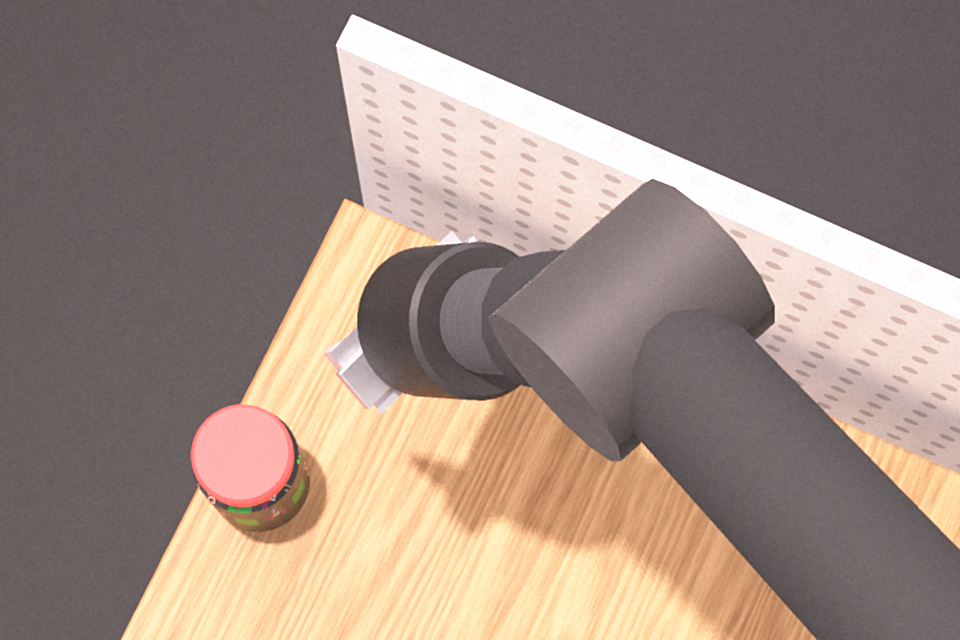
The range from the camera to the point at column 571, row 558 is 113 cm.
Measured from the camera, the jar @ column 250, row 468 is 104 cm away.
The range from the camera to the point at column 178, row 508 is 180 cm.
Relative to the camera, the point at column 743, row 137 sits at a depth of 189 cm.
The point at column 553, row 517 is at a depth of 114 cm.
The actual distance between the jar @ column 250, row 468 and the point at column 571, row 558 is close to 21 cm.
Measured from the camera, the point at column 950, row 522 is 114 cm away.
